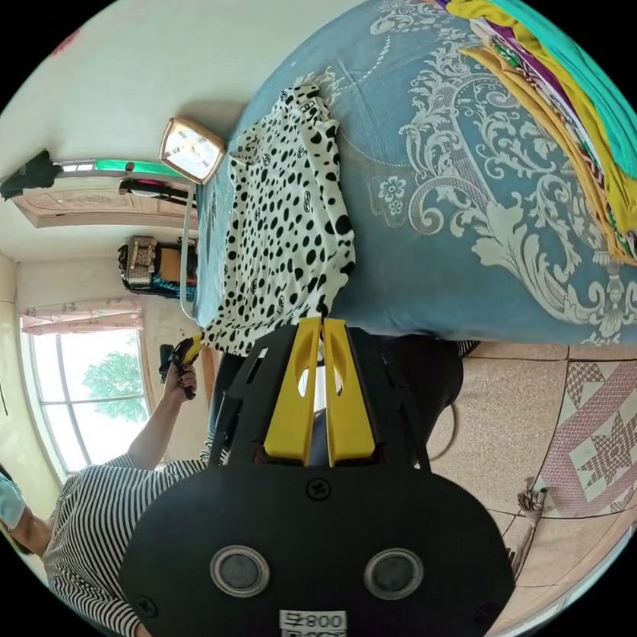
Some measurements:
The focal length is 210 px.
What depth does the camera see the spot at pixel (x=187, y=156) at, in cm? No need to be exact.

Around 86 cm.

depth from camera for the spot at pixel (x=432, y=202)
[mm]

It's roughly 202 mm from the lens.

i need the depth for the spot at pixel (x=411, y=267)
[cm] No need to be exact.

About 23 cm.

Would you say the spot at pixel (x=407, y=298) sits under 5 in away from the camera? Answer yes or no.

no

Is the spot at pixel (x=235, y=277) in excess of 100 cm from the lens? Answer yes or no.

no

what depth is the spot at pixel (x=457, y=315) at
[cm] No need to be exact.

It's roughly 20 cm from the lens.

